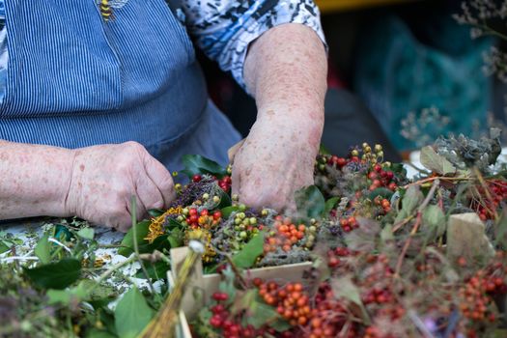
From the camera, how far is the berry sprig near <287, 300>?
78 centimetres.
